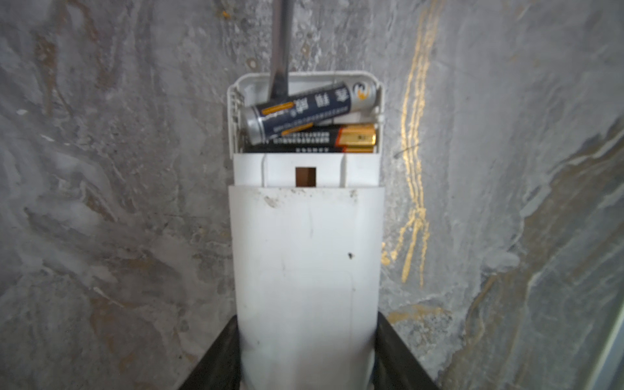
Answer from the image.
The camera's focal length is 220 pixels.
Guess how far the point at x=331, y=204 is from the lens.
I'd estimate 7.1 cm.
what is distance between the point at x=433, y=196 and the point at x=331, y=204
4.7 cm or so.
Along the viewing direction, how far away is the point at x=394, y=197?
The point at x=394, y=197 sits about 8.9 cm away.
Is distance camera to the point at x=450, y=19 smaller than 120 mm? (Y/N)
Y
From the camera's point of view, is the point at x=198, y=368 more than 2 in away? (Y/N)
Y
